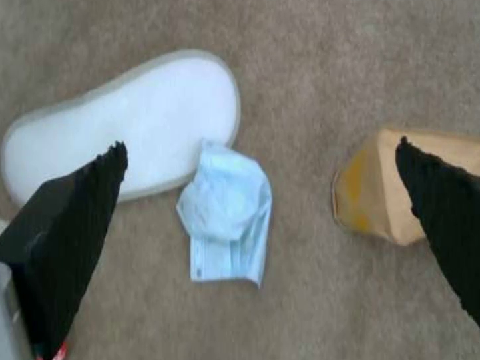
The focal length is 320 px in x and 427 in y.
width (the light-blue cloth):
4.0 in.
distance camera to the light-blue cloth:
13.3 in.
